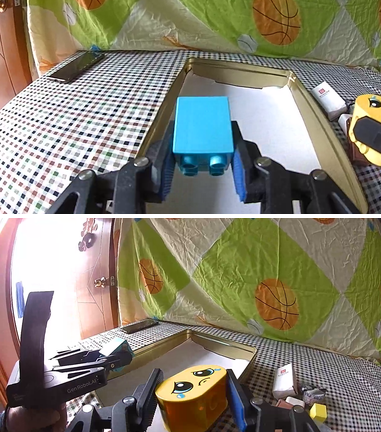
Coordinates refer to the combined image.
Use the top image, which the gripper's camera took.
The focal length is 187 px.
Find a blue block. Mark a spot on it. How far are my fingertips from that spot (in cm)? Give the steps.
Where the fingertips would meet: pixel (202, 128), depth ≈ 13.1 cm
Blue block: pixel (202, 125), depth ≈ 9.8 cm
Forward = object depth − fingertip depth = 9.8 − 13.1 = -3.3 cm
Right of the fingertips ≈ 0.0 cm
Down from the fingertips ≈ -1.0 cm
Distance = √(forward² + right² + down²) = √((-3.3)² + 0.0² + (-1.0)²) = 3.4 cm
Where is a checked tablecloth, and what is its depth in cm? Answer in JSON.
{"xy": [54, 130], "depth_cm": 19.4}
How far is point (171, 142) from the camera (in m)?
0.095
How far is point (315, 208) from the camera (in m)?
0.048
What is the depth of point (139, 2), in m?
0.425
